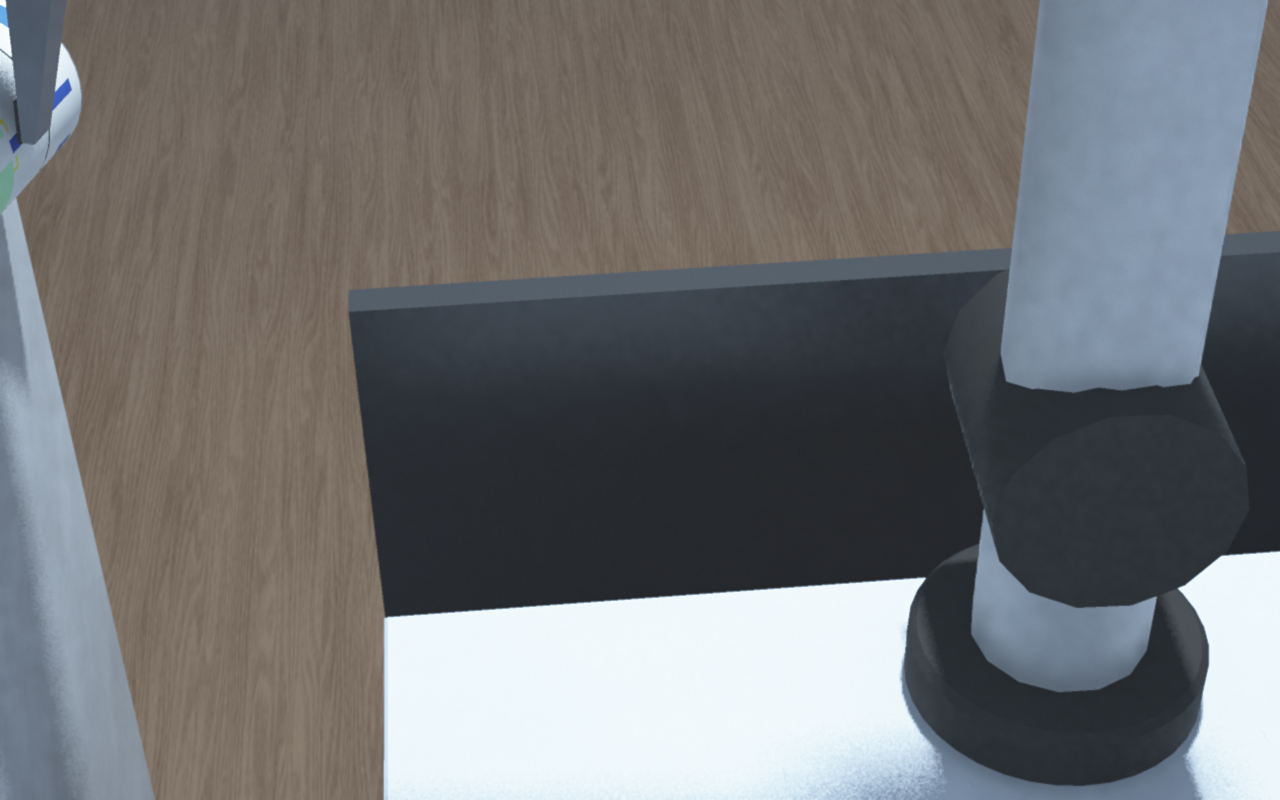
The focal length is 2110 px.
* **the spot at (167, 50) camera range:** 10.0 feet
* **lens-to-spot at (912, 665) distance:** 3.3 feet
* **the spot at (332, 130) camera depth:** 9.4 feet
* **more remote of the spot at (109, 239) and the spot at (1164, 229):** the spot at (109, 239)
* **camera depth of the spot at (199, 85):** 9.8 feet
